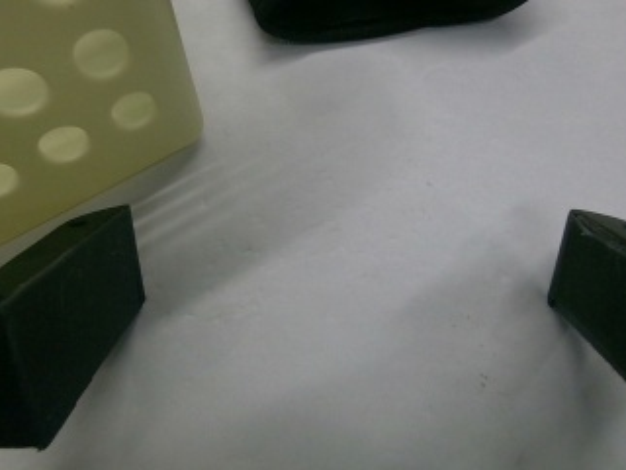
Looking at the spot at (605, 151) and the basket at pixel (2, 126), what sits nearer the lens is the basket at pixel (2, 126).
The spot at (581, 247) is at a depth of 3.0 in.
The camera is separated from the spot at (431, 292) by 3.8 in.
